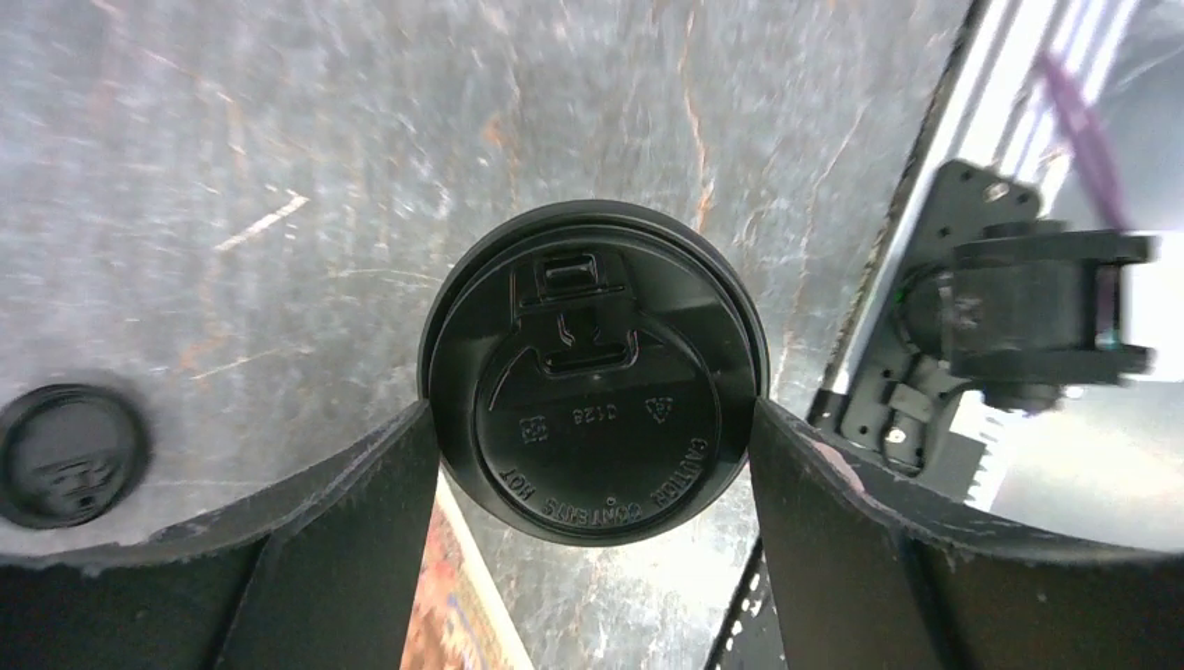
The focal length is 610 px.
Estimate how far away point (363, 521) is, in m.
0.096
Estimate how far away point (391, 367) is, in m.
0.406
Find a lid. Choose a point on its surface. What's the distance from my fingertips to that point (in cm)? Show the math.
Where the fingertips would meet: at (593, 412), depth ~ 14.9 cm
Lid: at (594, 362), depth ~ 14.2 cm
Forward = object depth - fingertip depth = 14.2 - 14.9 = -0.7 cm
Right of the fingertips ~ 0.0 cm
Down from the fingertips ~ -1.3 cm
Straight-line distance = sqrt(forward**2 + right**2 + down**2) = sqrt((-0.7)**2 + 0.0**2 + (-1.3)**2) = 1.5 cm
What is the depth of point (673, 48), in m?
0.401
